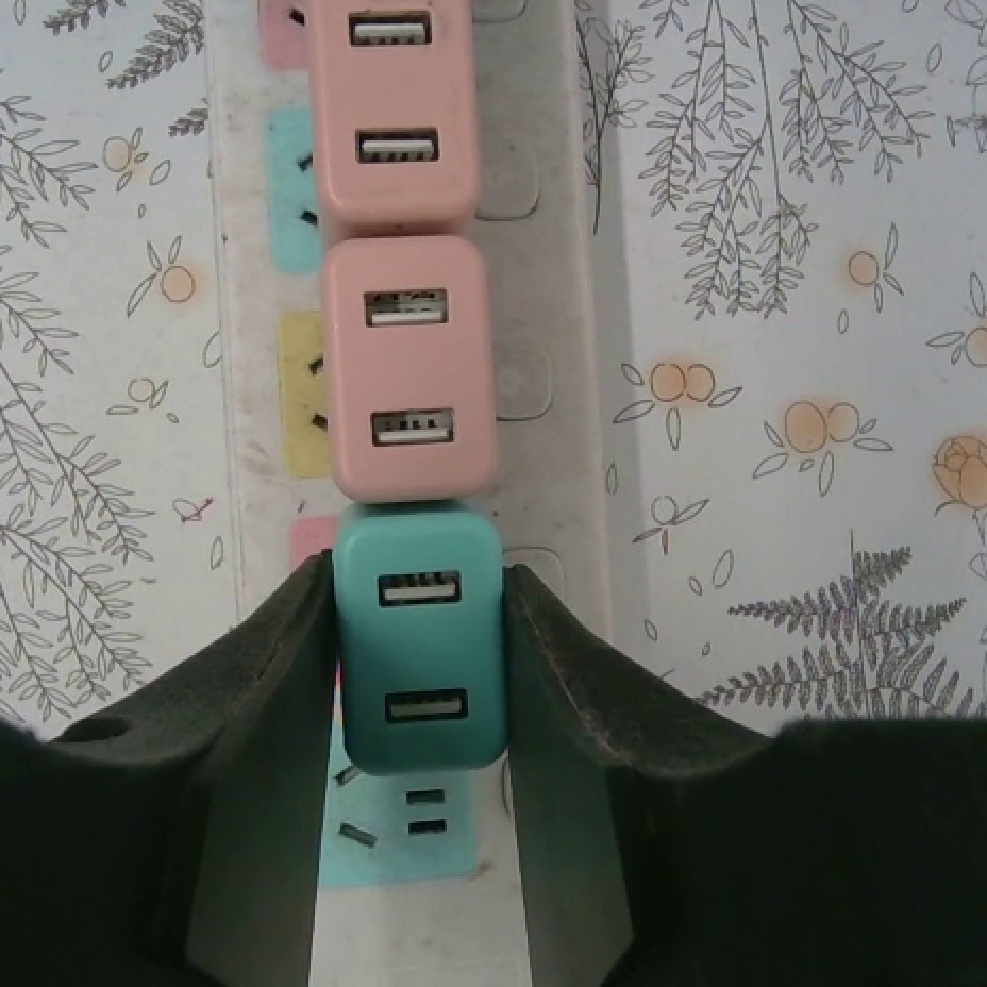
Q: 0.01 m wide hole, the glossy teal plug pass or not
(yes/no)
A: no
Q: How far does the scuffed white plastic power strip lie from the point of view of this shot (metres)?
A: approx. 0.174 m
Q: Need the glossy teal plug's length. Give it in metres.
A: approx. 0.040 m
Q: Report the depth value at the glossy teal plug. Give it in metres.
A: approx. 0.127 m
